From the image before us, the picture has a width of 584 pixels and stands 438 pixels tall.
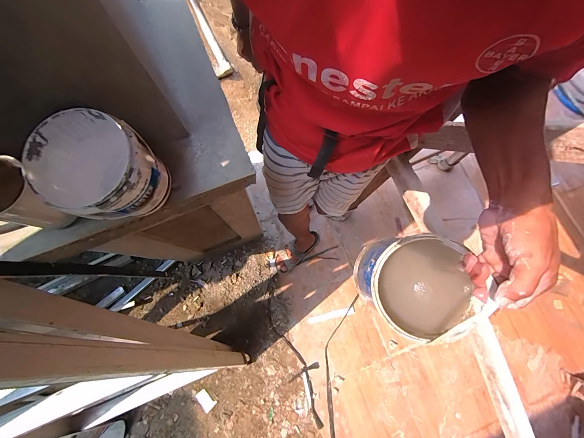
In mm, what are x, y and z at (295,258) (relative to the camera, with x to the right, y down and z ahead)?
(18, 181, 1136)

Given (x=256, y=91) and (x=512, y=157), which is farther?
(x=256, y=91)

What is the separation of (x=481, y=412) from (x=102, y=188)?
1.488 m

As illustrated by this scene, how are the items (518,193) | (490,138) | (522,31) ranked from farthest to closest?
(490,138), (518,193), (522,31)

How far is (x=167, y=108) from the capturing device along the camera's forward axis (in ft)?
1.223

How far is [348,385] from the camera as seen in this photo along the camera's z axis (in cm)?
104.5

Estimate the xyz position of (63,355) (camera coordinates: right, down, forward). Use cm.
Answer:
(-29.9, 17.8, 32.5)

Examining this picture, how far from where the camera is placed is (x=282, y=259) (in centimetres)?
114.0

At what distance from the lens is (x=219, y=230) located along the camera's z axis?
0.872 meters

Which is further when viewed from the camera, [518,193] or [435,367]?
[435,367]

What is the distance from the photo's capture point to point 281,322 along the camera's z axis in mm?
1092

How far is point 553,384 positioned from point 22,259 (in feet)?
5.760

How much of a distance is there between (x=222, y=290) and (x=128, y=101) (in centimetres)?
87.9

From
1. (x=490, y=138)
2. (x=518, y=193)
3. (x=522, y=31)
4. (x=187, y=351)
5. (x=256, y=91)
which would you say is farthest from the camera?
(x=256, y=91)

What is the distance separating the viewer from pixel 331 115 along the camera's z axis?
357 millimetres

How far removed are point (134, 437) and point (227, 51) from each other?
1.702m

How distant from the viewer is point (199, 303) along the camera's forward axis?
103.3cm

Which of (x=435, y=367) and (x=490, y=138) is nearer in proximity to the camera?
(x=490, y=138)

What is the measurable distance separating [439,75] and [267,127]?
344 millimetres

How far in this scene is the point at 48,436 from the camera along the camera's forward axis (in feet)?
2.171

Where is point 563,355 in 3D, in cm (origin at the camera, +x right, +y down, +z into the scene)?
(115.9, 58.0, 105.6)

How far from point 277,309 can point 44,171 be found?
3.136ft

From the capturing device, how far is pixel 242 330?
41.30 inches
